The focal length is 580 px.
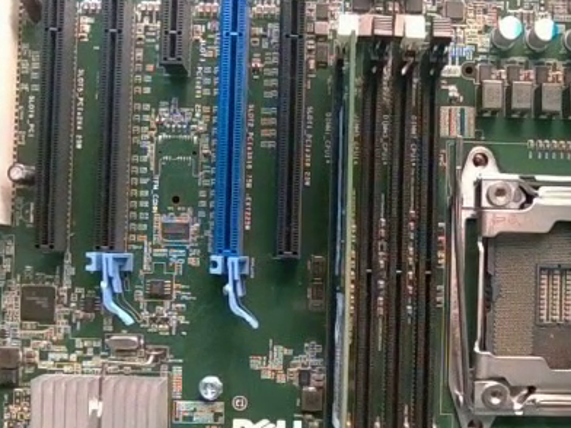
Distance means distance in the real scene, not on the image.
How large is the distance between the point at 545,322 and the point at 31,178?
0.613 ft

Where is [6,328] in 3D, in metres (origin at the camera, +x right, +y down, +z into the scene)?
(-0.099, 0.041, 0.203)

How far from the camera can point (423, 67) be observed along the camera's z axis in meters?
0.204

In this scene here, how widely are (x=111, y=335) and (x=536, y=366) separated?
0.150 m

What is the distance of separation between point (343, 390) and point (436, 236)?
67mm

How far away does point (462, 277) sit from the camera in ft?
0.649

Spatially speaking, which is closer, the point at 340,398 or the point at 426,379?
the point at 340,398

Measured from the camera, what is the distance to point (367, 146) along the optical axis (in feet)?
0.672

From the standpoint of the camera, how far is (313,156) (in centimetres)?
20.7

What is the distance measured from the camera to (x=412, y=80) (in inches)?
8.05

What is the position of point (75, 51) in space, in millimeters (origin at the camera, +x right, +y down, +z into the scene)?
(-75, -58, 212)

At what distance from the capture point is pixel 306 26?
0.211 metres

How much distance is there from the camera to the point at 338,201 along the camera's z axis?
0.198 metres

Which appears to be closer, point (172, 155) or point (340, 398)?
point (340, 398)

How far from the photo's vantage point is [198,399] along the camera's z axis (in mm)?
199

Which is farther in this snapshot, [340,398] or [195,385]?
[195,385]

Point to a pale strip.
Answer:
(350,238)

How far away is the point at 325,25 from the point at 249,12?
2.8 cm
